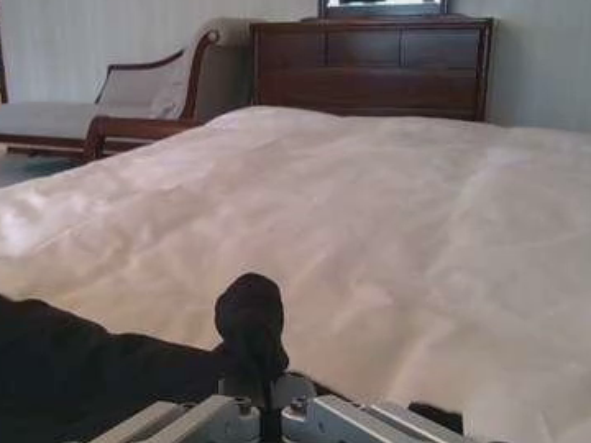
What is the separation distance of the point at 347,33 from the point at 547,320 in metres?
2.767

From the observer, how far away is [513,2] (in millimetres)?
3322

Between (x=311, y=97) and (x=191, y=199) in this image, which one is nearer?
(x=191, y=199)

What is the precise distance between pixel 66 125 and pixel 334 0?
1.608m

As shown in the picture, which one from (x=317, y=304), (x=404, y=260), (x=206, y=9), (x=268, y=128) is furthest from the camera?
(x=206, y=9)

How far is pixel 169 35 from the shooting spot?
3939 millimetres

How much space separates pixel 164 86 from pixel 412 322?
11.195 feet

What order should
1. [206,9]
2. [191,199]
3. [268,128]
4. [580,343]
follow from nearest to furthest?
[580,343] → [191,199] → [268,128] → [206,9]

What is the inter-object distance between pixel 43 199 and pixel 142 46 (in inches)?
133.58

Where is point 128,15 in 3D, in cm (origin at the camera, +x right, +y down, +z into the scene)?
(-105.0, -129.8, 399.6)

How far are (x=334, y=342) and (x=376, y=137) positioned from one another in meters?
0.825

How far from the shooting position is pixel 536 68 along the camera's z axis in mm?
3368

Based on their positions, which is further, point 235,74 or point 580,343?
point 235,74

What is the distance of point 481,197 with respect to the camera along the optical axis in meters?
0.865

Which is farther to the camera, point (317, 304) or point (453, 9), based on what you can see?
point (453, 9)

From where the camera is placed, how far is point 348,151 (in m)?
1.178

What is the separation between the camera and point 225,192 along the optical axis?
88.6 centimetres

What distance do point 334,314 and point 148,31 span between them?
377.4cm

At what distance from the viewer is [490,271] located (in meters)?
0.643

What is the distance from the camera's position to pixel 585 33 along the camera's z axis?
3.262 metres

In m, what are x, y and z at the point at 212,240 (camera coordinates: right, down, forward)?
(-0.092, 0.021, 0.707)

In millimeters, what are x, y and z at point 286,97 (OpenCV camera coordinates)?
(-51, -627, 3301)

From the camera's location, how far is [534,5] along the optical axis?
10.815ft
